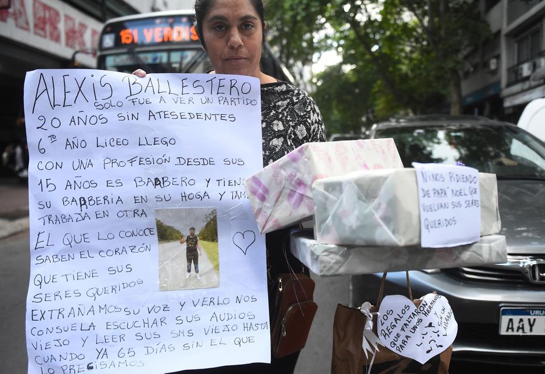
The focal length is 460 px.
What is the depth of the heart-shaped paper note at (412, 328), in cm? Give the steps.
Edges: (377, 328), (457, 328)
Actual span ~ 23.7 cm
Span in the image = 457 - 377 = 80 px
Depth = focal length * actual span / span in the image = 460 * 23.7 / 80 = 136.3 cm
